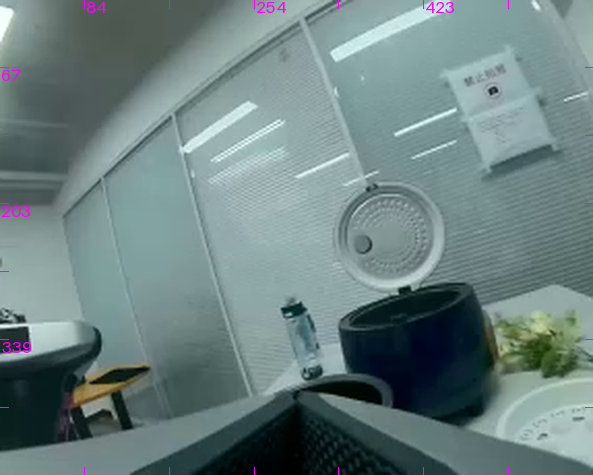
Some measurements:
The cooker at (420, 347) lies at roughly 1.5 ft from the camera.
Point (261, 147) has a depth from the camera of 5.7 ft.
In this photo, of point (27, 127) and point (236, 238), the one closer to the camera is point (236, 238).
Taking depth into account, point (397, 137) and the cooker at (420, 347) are 3.8 ft apart.
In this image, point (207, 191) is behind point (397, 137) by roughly 1.9 ft.
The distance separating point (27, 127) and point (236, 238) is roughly 8.7 ft.
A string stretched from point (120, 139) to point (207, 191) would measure 3.9 ft.
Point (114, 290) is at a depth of 8.6 ft.
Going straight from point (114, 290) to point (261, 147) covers 6.5 ft.
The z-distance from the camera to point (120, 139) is 7.9 ft.
